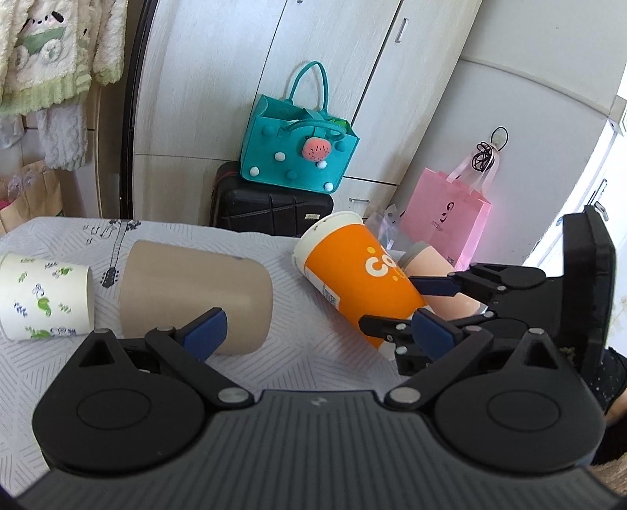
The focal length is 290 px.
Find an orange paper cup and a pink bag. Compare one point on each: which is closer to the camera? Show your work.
Orange paper cup: pixel (338, 254), depth ≈ 26.2 cm
Pink bag: pixel (447, 211), depth ≈ 89.9 cm
Depths: 26.2 < 89.9
Closer to the camera: orange paper cup
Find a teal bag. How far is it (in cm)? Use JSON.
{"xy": [297, 147], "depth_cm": 72.0}
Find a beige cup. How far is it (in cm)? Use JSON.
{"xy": [171, 285], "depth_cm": 16.6}
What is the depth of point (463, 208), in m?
0.832
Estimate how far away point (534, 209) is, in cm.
66.6
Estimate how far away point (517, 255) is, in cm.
71.0
